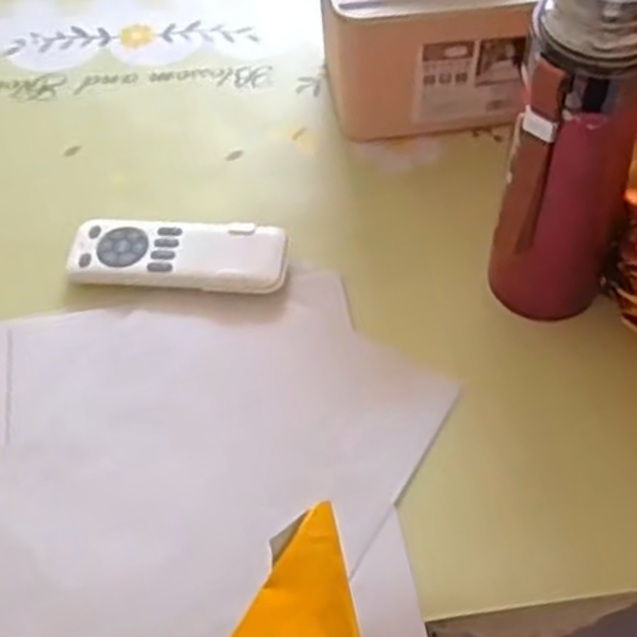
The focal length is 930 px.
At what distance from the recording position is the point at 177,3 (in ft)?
2.352

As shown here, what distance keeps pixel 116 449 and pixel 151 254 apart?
0.415 feet

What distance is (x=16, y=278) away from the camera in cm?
57.5

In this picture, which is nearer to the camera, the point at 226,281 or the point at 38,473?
the point at 38,473

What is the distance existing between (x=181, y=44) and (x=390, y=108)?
0.606 feet

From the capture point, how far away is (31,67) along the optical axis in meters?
0.685

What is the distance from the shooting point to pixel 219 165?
24.61 inches

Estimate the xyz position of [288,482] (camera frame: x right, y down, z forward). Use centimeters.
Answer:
(-1.4, 8.6, 49.0)

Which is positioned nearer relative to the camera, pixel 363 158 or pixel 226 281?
pixel 226 281

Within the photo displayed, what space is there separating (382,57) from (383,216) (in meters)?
0.098

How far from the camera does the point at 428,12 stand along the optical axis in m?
0.551

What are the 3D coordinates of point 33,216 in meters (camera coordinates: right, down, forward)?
(-0.175, -0.063, 0.604)

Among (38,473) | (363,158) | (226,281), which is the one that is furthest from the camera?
(363,158)

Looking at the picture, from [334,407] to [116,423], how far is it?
114 millimetres

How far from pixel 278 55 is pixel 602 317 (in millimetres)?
313

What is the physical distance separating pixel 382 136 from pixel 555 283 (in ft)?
0.575

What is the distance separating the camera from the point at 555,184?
44.8cm

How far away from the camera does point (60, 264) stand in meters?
0.583

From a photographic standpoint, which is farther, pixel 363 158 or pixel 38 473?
pixel 363 158

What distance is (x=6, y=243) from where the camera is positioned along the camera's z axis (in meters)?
0.590

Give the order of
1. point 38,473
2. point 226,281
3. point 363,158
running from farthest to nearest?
point 363,158 > point 226,281 > point 38,473

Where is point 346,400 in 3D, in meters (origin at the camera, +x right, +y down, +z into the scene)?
(0.017, 0.045, 0.512)

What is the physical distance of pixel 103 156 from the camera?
0.635m
